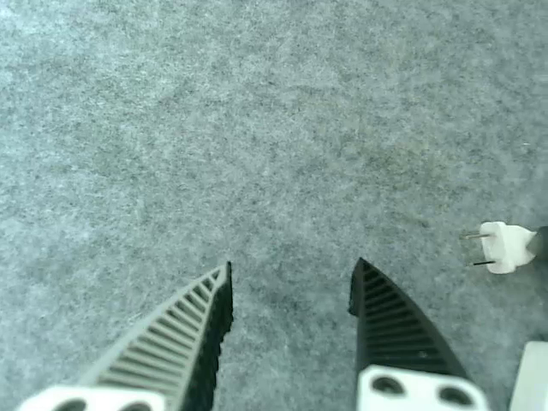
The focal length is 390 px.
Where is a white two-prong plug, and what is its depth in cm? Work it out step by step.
Location: (505, 241)
Opposite edges: (500, 222), (500, 273)
Size in pixels = 273 − 222 = 51 px
Physical size ≈ 2.4 cm
Distance = focal length × physical size / size in pixels = 390 × 2.4 / 51 = 18.4 cm
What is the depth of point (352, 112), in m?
0.197
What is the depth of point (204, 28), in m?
0.198
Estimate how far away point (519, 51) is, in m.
0.220
